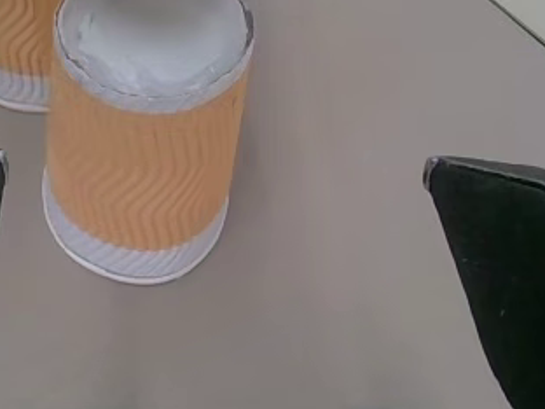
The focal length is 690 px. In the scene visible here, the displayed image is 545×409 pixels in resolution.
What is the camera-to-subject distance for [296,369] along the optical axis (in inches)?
9.00

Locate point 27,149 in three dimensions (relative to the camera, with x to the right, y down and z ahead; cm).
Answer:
(-9.0, -2.0, 24.4)

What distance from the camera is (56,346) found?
0.212 metres

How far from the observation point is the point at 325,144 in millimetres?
280

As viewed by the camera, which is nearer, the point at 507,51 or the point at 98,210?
the point at 98,210

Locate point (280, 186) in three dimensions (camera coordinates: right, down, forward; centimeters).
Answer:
(0.2, -0.7, 26.4)

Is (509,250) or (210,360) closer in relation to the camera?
(509,250)

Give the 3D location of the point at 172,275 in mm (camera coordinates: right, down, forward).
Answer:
(-34, 24, 233)

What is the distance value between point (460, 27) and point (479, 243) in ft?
0.880

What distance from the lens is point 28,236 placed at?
22.7 cm

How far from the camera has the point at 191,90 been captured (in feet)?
0.588

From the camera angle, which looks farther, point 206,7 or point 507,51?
point 507,51

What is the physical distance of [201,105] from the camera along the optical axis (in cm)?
18.4

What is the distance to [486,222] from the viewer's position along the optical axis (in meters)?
0.093

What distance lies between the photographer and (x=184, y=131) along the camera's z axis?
0.188 meters

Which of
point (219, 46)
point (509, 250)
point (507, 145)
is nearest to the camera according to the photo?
point (509, 250)

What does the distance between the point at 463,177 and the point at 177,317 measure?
14.7 centimetres

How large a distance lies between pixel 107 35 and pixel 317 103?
130 mm

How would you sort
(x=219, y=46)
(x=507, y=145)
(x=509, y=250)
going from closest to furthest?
(x=509, y=250) → (x=219, y=46) → (x=507, y=145)

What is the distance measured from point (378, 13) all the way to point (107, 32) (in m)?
0.187

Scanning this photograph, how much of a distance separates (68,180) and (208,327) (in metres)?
0.066

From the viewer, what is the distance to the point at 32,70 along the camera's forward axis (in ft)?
0.797

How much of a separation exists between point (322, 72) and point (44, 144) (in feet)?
0.405
